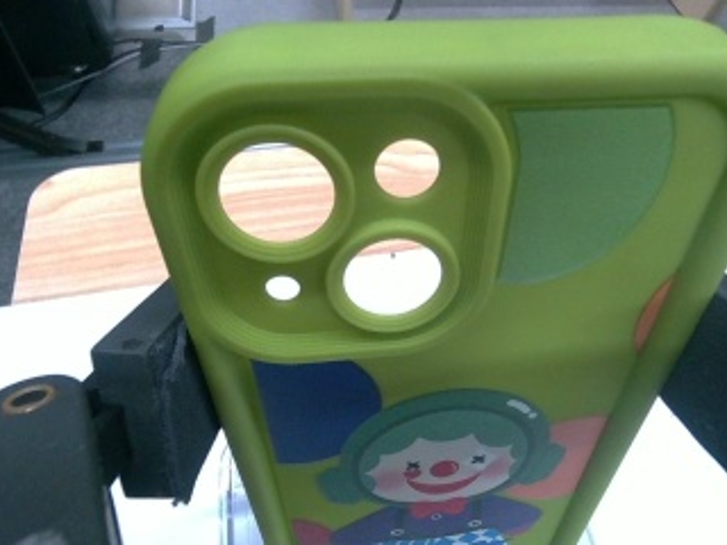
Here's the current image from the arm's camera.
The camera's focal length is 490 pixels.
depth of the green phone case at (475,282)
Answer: 6.4 cm.
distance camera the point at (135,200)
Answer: 30.2 cm.
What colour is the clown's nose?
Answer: The clown's nose is red.
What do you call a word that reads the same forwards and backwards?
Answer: A palindrome
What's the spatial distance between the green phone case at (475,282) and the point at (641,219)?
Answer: 2.3 cm.
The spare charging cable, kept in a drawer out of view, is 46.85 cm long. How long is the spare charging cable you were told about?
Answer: The spare charging cable is 46.85 cm long.
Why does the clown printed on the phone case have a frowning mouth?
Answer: The clown isn't frowning; its mouth is curved in a smile.
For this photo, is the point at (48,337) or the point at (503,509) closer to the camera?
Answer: The point at (503,509).
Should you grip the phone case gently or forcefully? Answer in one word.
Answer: Gently
